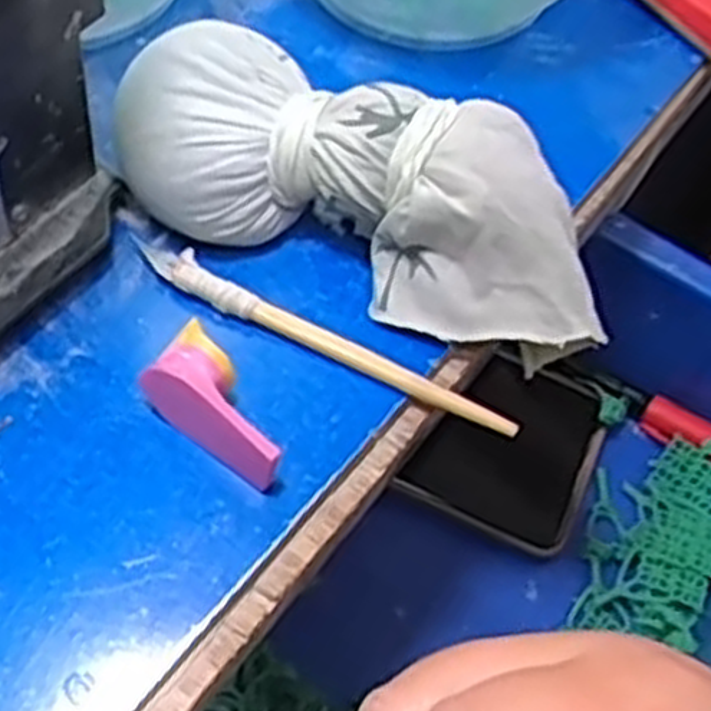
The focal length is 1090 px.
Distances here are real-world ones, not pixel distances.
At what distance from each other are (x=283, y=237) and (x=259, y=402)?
0.192 ft

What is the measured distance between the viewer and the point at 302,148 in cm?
30.2

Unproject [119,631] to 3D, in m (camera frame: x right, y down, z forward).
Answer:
(-0.058, 0.068, 0.261)

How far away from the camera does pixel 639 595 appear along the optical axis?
43.3 centimetres

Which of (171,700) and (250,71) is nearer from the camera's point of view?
(171,700)

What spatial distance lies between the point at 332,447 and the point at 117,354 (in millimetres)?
66

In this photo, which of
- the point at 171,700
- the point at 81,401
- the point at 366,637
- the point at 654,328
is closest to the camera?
the point at 171,700

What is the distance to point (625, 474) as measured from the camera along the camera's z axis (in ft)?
1.514

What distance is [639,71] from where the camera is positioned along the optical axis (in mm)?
387

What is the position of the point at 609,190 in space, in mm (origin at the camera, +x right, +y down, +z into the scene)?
(80, -53, 366)

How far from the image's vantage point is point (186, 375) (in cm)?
27.8

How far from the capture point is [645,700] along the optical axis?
7.69 inches

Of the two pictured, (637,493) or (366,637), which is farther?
(637,493)

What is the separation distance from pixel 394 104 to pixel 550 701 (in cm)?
17.0

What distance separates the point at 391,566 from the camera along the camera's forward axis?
0.426 m

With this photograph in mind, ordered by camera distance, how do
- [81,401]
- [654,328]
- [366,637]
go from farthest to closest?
1. [654,328]
2. [366,637]
3. [81,401]

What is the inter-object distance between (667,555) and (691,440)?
0.165ft

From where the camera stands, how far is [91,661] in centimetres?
25.5

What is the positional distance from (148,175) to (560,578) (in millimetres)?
236

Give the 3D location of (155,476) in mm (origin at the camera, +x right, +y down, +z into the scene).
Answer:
(-53, 32, 283)

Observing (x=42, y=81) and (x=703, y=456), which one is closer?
(x=42, y=81)

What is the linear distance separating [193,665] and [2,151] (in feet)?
0.460

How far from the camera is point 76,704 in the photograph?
0.818ft
